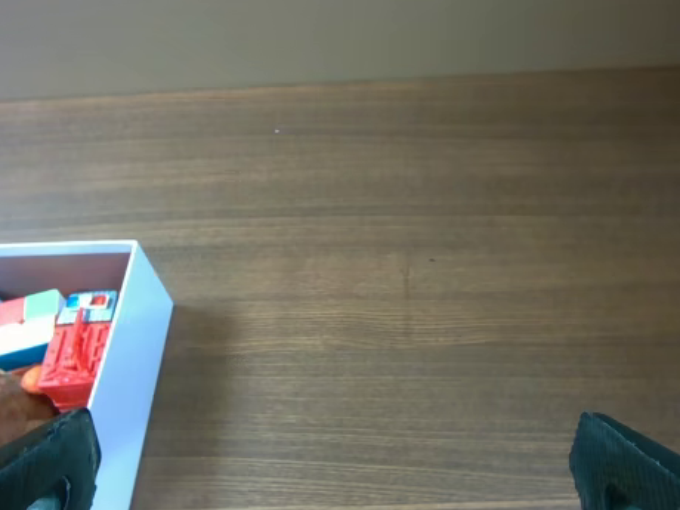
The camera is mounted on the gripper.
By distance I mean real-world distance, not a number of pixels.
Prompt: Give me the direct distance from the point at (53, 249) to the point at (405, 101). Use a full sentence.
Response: The direct distance between the point at (53, 249) and the point at (405, 101) works out to 43.1 cm.

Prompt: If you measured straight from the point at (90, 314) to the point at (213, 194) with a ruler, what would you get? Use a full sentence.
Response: Measured point to point, the point at (90, 314) and the point at (213, 194) are 20.4 cm apart.

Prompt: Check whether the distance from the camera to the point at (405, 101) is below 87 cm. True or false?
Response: True.

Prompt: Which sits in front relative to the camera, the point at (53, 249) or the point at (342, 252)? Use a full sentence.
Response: Of the point at (53, 249) and the point at (342, 252), the camera is closer to the point at (53, 249).

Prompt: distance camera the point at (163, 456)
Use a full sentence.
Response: The point at (163, 456) appears at a camera distance of 35.3 cm.

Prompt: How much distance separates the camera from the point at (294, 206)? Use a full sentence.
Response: The distance from the camera to the point at (294, 206) is 50.3 cm.

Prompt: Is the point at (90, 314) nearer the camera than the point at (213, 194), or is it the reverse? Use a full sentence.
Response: Out of the point at (90, 314) and the point at (213, 194), closest to the camera is the point at (90, 314).

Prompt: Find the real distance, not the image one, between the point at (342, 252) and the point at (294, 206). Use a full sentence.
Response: The straight-line distance between the point at (342, 252) and the point at (294, 206) is 7.9 cm.

